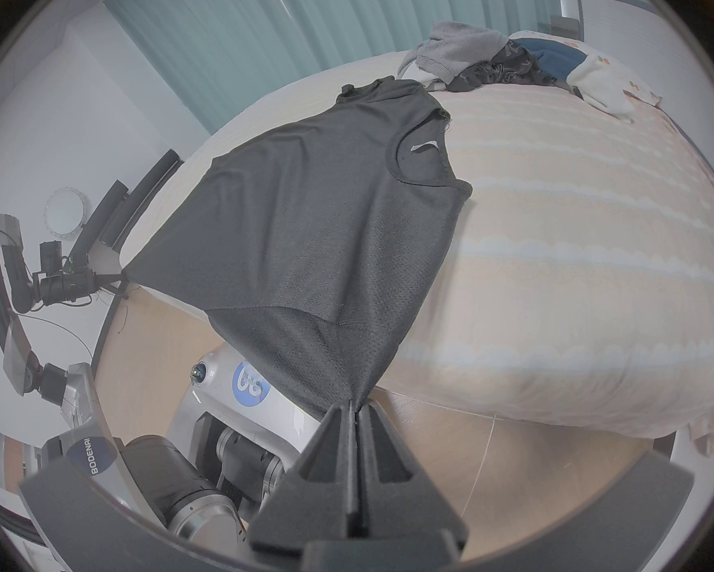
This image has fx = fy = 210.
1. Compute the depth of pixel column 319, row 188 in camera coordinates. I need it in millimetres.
Close to 230 mm.
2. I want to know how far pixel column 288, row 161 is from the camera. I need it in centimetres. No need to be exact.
Its depth is about 29 cm.
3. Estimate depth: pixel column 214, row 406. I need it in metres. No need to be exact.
Approximately 0.32 m.
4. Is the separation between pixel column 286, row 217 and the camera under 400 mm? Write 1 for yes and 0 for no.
1
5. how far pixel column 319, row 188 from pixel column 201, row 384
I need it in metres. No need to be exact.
My estimate is 0.44 m.
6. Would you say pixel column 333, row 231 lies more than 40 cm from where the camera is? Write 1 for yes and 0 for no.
0
